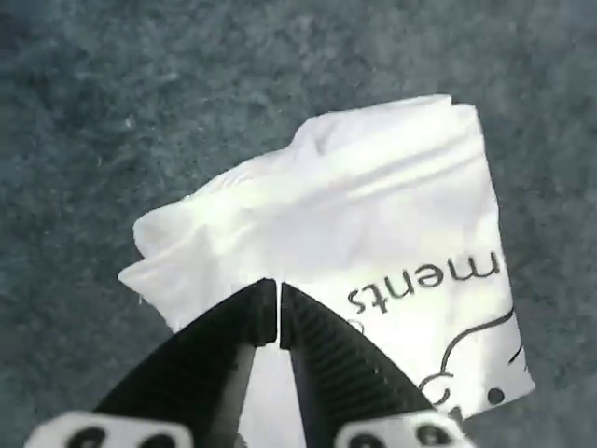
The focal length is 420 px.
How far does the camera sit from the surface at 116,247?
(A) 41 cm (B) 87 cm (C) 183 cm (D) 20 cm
(D)
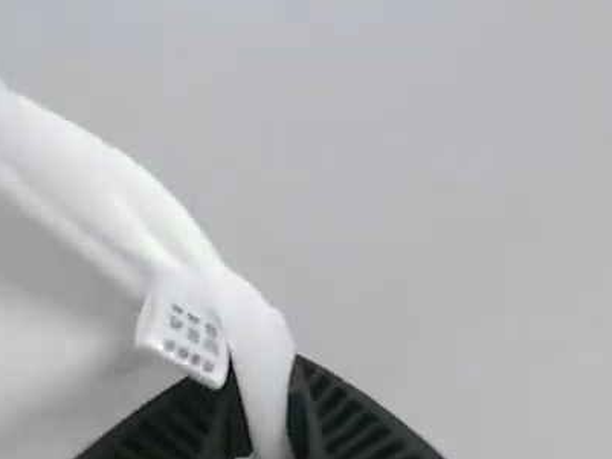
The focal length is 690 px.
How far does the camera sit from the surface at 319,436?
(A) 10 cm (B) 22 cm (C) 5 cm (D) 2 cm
(A)
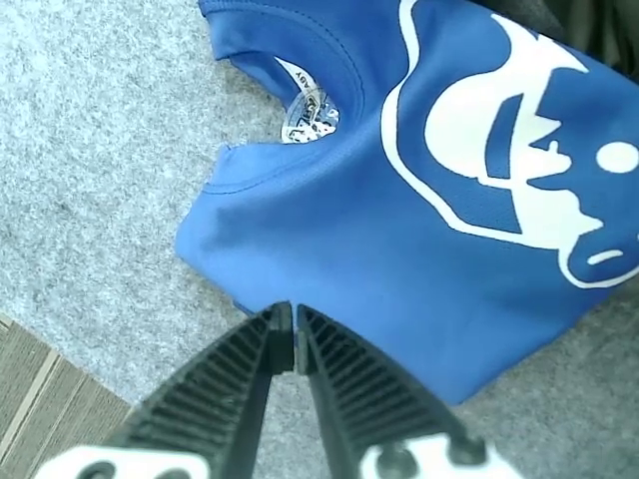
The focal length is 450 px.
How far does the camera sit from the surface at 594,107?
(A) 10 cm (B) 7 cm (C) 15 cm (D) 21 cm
(C)
